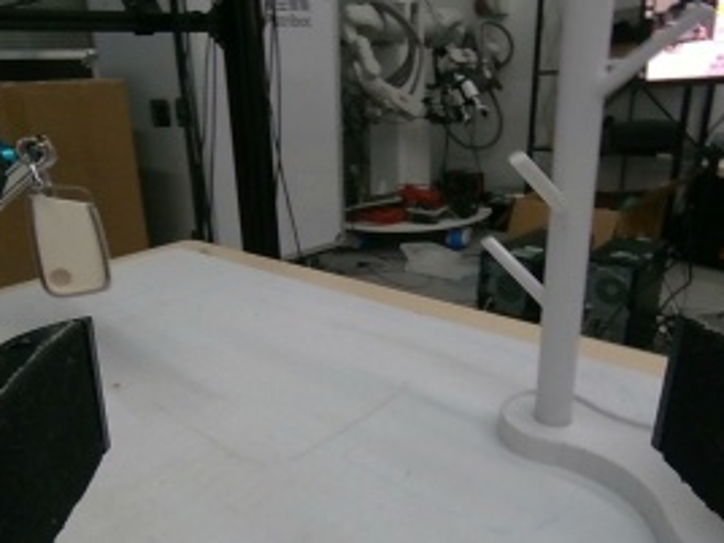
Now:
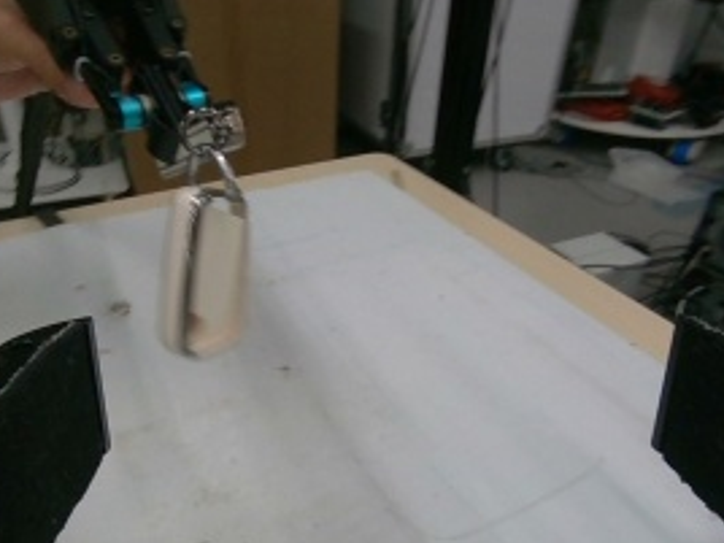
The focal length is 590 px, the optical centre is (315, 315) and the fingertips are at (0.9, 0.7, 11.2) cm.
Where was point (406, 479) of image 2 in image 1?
[243, 432]
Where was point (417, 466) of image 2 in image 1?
[251, 421]
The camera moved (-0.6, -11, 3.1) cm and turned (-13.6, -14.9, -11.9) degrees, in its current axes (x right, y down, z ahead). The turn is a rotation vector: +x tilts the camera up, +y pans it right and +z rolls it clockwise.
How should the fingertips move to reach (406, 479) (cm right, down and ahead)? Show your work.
In image 1: (243, 432)
Lens distortion: small
With the camera's turn undone = (243, 432) rotated by (13.6, 14.9, 11.9) degrees = (389, 290)
Parallax in y = 290 - 479 = -189 px
Pixels from centre = 290 - 315 = -25 px
Depth = (focal length * move down - pixels from centre * move ahead) / parallax = (590 * (-11) - (-25) * 3.1) / (-189) = (-6490 - (-77.5)) / (-189) = -6412.5 / (-189) = 33.9 cm
Right of the camera = (x - centre x) * depth / focal length = (406 - 315) * 33.9 / 590 = 5.2 cm
Down from the camera = (y - centre y) * depth / focal length = (479 - 315) * 33.9 / 590 = 9.4 cm
From the fingertips = (right, down, depth) - fingertips = (5.2, 9.4, 33.9) - (0.9, 0.7, 11.2) = (4.3, 8.7, 22.7) cm
Would closing now pinch that exact spot? no
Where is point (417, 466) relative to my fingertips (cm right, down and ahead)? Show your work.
In image 1: (251, 421)
Lens distortion: small
With the camera's turn undone = (251, 421) rotated by (13.6, 14.9, 11.9) degrees = (399, 281)
Parallax in y = 281 - 466 = -185 px
Pixels from centre = 281 - 315 = -34 px
Depth = (focal length * move down - pixels from centre * move ahead) / parallax = (590 * (-11) - (-34) * 3.1) / (-185) = (-6490 - (-105.4)) / (-185) = -6384.6 / (-185) = 34.5 cm
Right of the camera = (x - centre x) * depth / focal length = (417 - 315) * 34.5 / 590 = 6.0 cm
Down from the camera = (y - centre y) * depth / focal length = (466 - 315) * 34.5 / 590 = 8.8 cm
From the fingertips = (right, down, depth) - fingertips = (6.0, 8.8, 34.5) - (0.9, 0.7, 11.2) = (5.1, 8.1, 23.3) cm
Would closing now pinch that exact spot? no
